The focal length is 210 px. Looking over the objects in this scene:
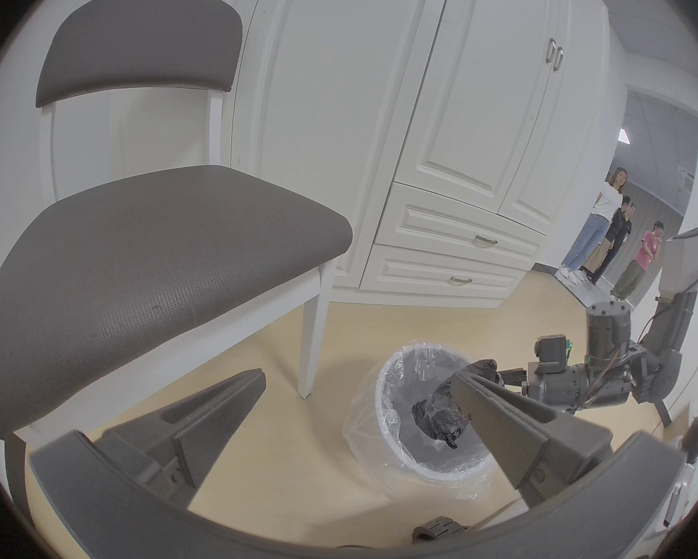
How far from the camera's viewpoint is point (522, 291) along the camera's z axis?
1173 mm

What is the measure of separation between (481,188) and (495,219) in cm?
13.3

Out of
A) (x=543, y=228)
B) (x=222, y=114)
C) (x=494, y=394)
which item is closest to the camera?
(x=494, y=394)

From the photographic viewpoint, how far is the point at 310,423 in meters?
0.41

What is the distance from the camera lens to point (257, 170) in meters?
0.43

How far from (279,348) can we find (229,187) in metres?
0.45

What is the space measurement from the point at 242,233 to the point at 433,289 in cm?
73.9

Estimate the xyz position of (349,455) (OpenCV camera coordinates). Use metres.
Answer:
(-0.003, 0.386, 0.367)

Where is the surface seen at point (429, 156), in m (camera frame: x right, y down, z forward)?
(0.204, -0.314, 0.452)

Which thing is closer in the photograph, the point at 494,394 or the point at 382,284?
the point at 494,394

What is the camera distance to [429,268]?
0.69m

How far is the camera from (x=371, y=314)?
2.420 feet

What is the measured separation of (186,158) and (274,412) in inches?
24.85

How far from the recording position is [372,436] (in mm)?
238

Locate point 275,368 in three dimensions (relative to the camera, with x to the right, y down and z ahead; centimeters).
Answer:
(-19.3, 23.4, 50.1)

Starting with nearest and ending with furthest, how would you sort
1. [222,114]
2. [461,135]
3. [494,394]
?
[494,394] < [222,114] < [461,135]

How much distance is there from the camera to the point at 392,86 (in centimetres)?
34.0

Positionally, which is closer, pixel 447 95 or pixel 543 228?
pixel 447 95

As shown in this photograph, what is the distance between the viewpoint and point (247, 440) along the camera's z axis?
344 mm

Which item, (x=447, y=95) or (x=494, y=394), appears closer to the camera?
(x=494, y=394)

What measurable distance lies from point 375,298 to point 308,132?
0.57 m

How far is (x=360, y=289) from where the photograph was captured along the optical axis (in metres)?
0.72

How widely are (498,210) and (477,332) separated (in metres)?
0.50
